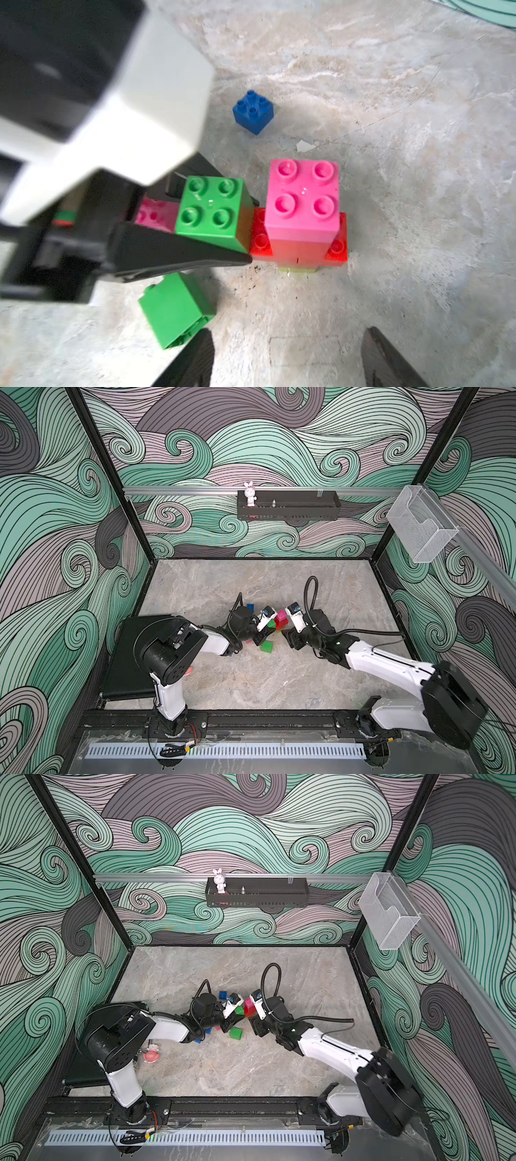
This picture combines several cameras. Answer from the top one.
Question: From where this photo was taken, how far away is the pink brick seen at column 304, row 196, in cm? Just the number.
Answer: 11

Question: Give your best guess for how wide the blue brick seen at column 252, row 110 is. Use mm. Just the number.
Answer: 38

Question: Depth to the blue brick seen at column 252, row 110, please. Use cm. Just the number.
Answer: 25

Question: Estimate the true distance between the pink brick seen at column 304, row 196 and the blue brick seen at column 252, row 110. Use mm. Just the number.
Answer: 172

